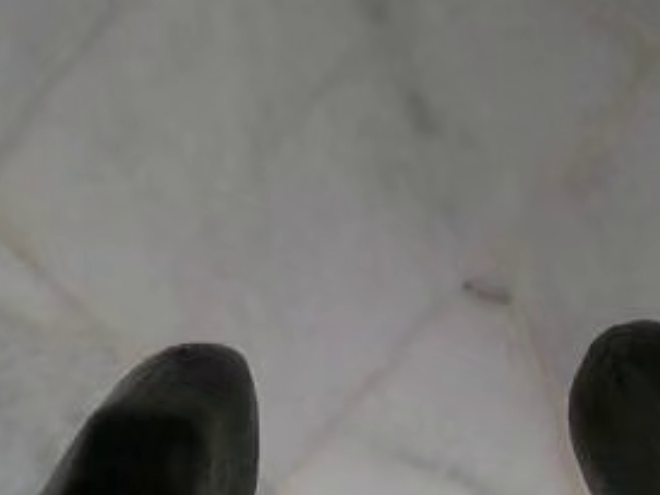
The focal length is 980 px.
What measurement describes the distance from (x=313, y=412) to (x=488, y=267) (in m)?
0.160

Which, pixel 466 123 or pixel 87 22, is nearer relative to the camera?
pixel 466 123

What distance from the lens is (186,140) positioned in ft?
2.346

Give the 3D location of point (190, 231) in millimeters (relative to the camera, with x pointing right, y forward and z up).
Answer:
(-102, 711, 11)

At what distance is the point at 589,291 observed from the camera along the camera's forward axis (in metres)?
0.647

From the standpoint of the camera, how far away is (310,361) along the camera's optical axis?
687 millimetres

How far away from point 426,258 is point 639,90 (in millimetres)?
181

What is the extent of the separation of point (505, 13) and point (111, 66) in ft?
0.961

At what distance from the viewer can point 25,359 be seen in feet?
2.438

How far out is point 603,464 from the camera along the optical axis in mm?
96

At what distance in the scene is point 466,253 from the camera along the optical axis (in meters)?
0.665

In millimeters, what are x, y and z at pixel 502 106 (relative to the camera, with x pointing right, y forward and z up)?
(118, 664, 95)

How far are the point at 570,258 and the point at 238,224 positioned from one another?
23.4 cm

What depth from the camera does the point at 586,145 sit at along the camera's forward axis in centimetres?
65.1

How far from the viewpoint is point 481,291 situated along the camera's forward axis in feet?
2.173

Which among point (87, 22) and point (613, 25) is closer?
point (613, 25)

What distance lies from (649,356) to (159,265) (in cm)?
64.5

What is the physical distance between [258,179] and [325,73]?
8.9 centimetres

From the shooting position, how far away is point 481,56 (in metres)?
0.670

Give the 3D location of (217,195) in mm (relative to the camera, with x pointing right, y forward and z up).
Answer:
(-82, 707, 37)
